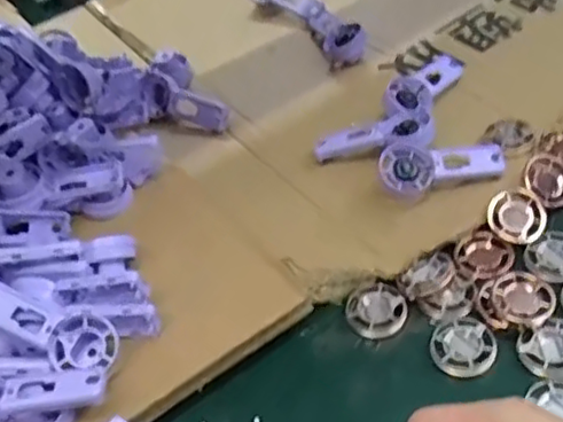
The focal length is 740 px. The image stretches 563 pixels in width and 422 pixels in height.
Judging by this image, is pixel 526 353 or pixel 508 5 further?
pixel 508 5

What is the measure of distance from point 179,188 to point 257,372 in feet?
0.577

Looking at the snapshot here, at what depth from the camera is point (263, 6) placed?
0.771 metres

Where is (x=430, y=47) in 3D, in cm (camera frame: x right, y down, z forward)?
(13.8, -15.1, 68.1)

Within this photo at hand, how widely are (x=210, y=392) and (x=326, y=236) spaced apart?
0.469 ft

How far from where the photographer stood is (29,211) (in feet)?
1.769

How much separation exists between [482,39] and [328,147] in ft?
0.661

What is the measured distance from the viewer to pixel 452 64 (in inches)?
24.53

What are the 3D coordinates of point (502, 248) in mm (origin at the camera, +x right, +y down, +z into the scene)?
(152, 26, 500)

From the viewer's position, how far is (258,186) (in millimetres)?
588

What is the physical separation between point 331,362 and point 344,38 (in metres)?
0.334

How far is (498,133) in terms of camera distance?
573mm

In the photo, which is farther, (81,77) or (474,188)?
(81,77)

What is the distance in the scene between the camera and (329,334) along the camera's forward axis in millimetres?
483

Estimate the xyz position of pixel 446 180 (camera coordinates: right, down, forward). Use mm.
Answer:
(122, -23, 543)

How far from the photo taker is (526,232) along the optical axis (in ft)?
1.661

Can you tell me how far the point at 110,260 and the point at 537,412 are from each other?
298 mm

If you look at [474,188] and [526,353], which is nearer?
[526,353]

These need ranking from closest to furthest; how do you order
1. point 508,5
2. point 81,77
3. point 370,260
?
point 370,260 < point 81,77 < point 508,5

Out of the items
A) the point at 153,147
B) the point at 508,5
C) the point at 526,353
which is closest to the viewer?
the point at 526,353

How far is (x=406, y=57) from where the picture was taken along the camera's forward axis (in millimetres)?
671

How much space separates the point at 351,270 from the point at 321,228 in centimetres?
4.6

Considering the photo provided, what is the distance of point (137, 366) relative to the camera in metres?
0.459
